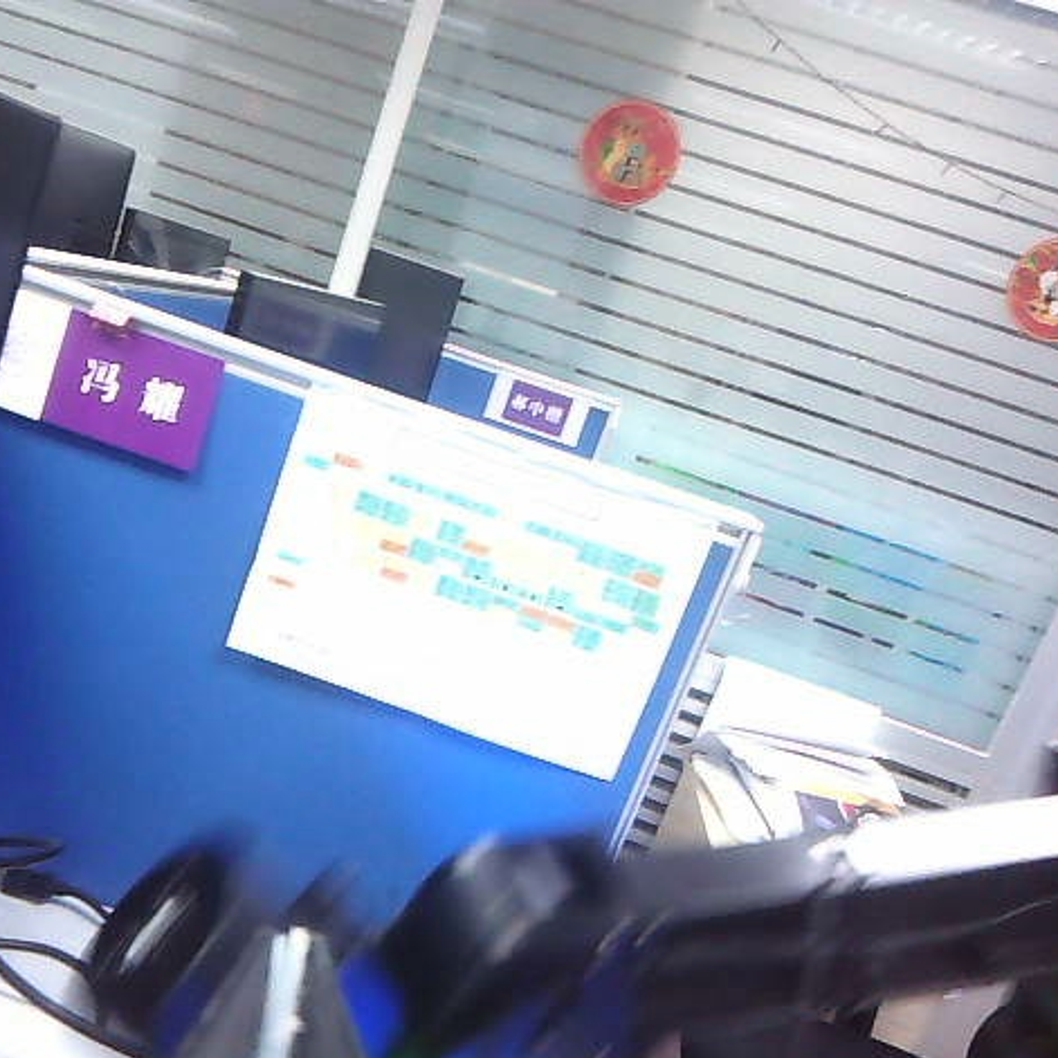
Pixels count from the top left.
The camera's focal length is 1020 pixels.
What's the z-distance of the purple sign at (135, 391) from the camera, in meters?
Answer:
0.669 m
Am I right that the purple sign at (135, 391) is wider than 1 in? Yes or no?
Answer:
yes
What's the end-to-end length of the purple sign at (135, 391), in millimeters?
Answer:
107 mm
